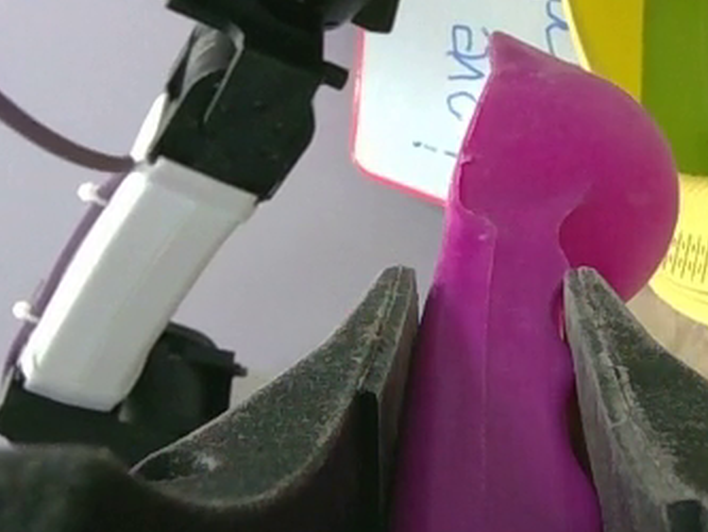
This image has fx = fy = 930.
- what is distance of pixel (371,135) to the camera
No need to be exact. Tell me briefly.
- 84 cm, roughly.
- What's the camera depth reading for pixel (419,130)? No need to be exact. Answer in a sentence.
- I'd say 81 cm.
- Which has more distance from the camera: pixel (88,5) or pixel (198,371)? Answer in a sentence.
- Pixel (88,5) is deeper.
